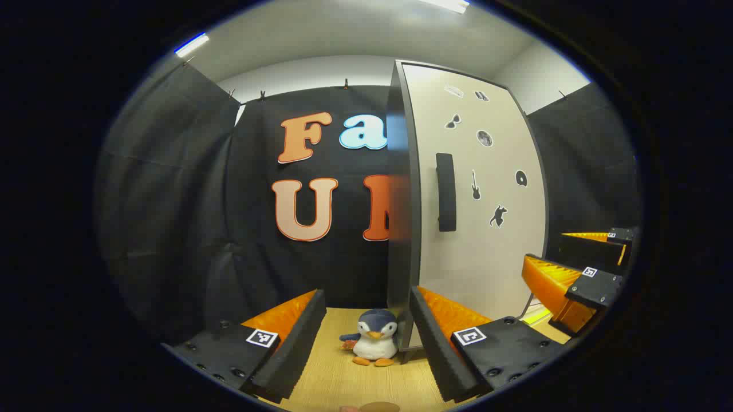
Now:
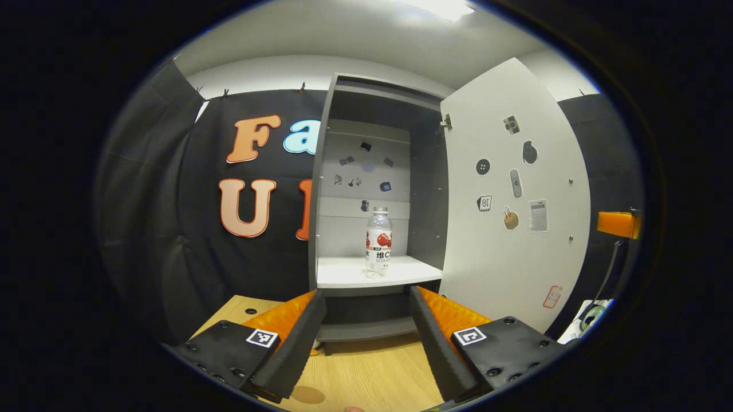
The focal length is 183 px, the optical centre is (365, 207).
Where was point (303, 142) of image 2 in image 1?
[361, 137]
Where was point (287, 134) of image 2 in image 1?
[342, 130]
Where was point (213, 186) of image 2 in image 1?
[265, 189]
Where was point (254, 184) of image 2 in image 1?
[313, 184]
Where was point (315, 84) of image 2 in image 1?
[359, 80]
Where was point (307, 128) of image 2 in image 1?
[361, 123]
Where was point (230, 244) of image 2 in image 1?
[288, 250]
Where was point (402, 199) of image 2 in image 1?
hidden
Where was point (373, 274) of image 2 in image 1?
hidden
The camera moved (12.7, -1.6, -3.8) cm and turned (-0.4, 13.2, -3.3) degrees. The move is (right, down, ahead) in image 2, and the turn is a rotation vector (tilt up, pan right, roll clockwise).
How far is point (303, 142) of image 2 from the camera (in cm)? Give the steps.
In image 1: (361, 137)
Lens distortion: too large to triangulate
Estimated depth ≈ 81.8 cm
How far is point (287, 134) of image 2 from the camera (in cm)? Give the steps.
In image 1: (342, 130)
Lens distortion: too large to triangulate
Estimated depth ≈ 80.0 cm
